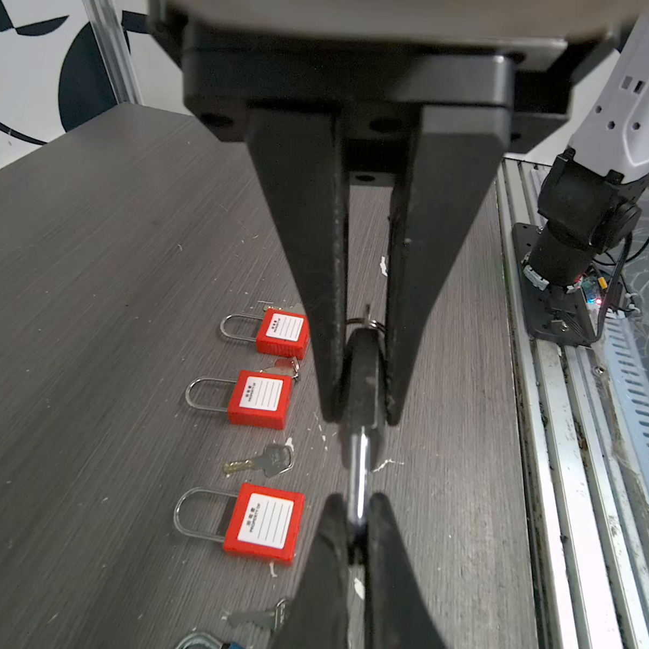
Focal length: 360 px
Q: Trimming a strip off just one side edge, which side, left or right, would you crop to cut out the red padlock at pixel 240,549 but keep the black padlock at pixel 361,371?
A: Left
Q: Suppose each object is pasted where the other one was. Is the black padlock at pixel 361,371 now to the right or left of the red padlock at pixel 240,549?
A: Left
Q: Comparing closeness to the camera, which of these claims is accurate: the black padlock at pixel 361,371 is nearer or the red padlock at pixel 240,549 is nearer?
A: The black padlock is nearer
